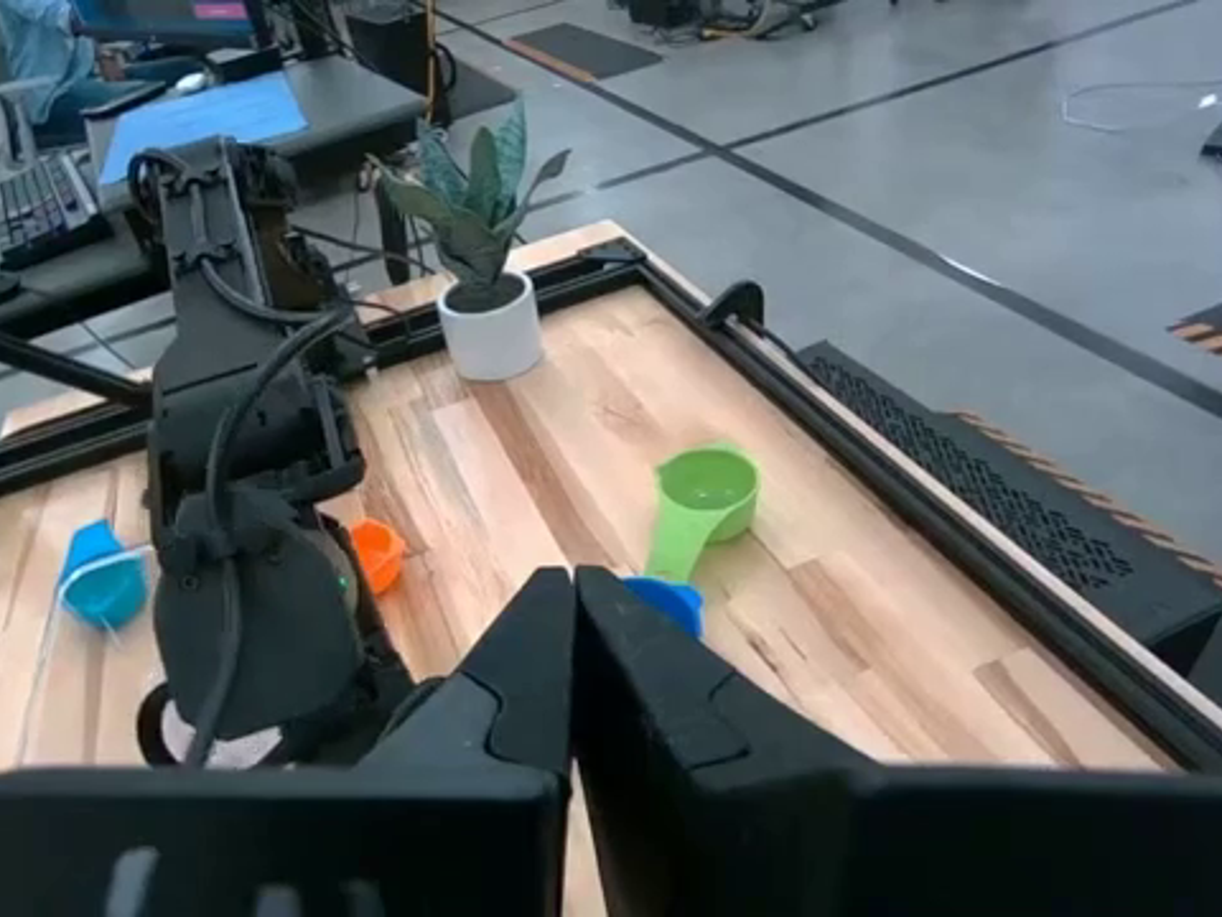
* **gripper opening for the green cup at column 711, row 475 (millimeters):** 65
